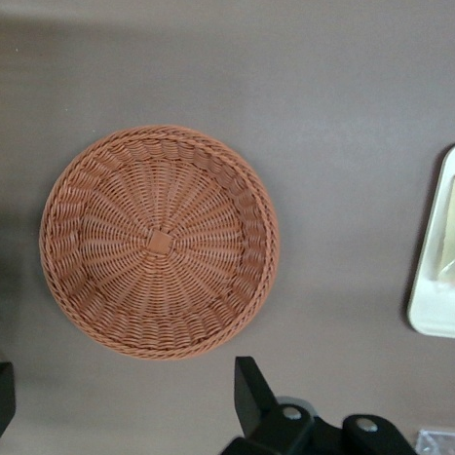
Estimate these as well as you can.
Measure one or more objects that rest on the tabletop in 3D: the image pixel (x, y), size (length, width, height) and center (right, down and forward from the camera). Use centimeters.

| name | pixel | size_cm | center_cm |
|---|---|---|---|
| round wicker basket | [157, 242] | [28.3, 28.2, 5.9] | [-8.6, 2.2, 48.0] |

